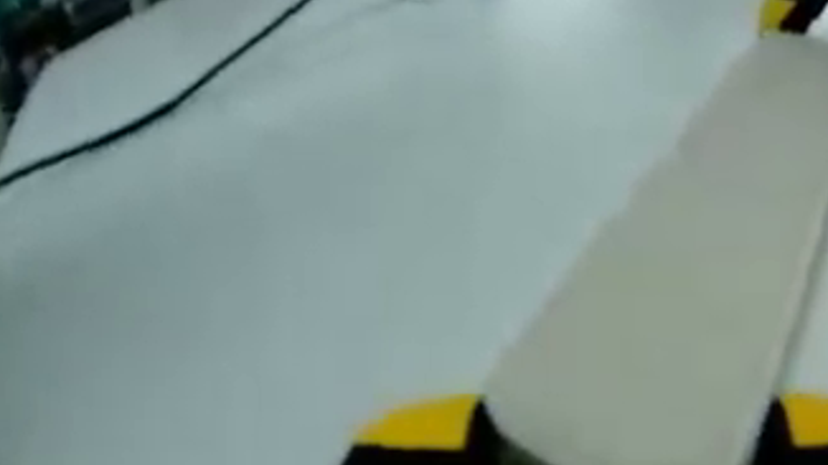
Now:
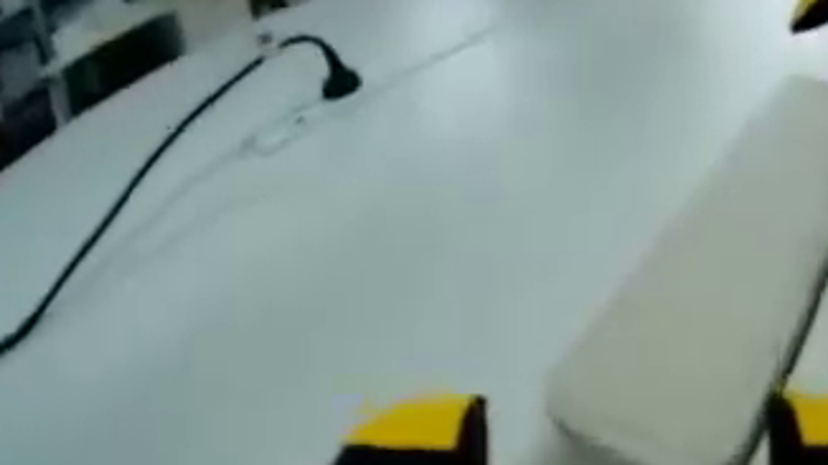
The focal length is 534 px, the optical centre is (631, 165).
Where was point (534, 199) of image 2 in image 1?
[668, 46]
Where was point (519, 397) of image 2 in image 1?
[664, 144]
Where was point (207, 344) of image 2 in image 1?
[379, 111]
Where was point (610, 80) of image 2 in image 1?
out of view
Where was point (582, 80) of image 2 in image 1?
out of view
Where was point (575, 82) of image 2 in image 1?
out of view
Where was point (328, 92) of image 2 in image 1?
out of view
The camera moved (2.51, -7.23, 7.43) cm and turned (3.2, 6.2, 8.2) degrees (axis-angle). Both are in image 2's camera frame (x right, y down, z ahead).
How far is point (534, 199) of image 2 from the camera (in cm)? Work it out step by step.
Match in image 1: (668, 46)
Lens distortion: small
Without the rotation = (668, 46) rotated by (-3.2, -6.2, -8.2) degrees = (595, 77)
Shift in y = 77 - 199 = -122 px
Pixels from centre = 77 - 165 = -88 px
Depth = (focal length * move down - pixels from centre * move ahead) / shift = (534 * (-7.23) - (-88) * 7.43) / (-122) = (-3860.82 - (-653.84)) / (-122) = -3206.98 / (-122) = 26.3 cm
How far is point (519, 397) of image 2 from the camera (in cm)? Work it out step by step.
Match in image 1: (664, 144)
Lens distortion: too large to triangulate
Depth: about 16.0 cm
